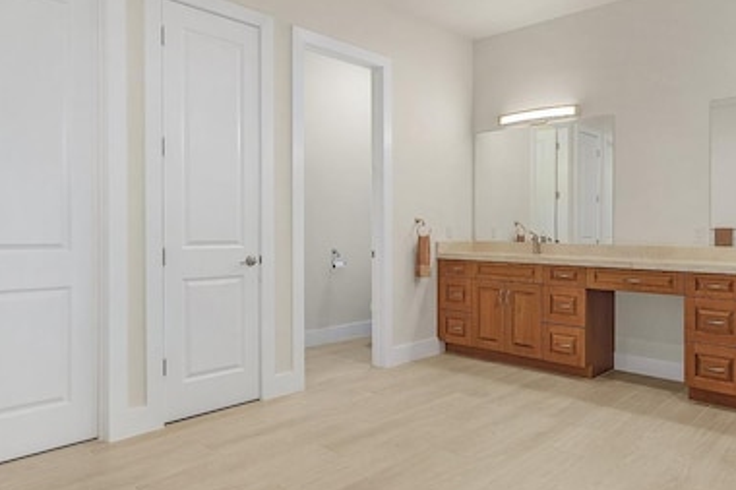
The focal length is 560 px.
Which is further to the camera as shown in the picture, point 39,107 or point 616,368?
point 616,368

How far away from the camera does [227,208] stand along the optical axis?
3.55 metres

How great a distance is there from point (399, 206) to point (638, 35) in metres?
2.27

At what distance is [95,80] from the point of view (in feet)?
10.1

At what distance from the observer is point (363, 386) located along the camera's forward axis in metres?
3.98

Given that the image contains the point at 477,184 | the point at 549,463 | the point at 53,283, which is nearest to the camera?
the point at 549,463

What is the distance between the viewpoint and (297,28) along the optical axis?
152 inches

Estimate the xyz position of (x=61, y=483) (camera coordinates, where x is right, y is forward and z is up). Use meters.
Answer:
(-1.31, 2.58, -1.03)

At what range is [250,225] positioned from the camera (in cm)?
366

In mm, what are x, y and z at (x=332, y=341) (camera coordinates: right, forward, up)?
(-334, 5755, -986)

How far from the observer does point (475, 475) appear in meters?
2.45

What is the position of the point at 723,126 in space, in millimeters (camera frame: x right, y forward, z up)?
(2483, 3627, 825)

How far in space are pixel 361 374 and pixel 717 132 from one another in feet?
10.3

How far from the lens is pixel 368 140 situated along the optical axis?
6.26m

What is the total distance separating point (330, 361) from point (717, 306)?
9.87 feet

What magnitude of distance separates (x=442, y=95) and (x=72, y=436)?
12.2ft

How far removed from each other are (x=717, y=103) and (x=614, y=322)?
5.80ft

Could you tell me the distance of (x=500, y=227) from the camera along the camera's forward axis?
503 cm

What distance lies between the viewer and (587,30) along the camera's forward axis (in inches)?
172

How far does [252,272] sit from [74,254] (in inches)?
39.2

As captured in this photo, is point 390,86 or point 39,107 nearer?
point 39,107

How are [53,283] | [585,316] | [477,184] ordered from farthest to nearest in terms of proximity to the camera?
[477,184]
[585,316]
[53,283]
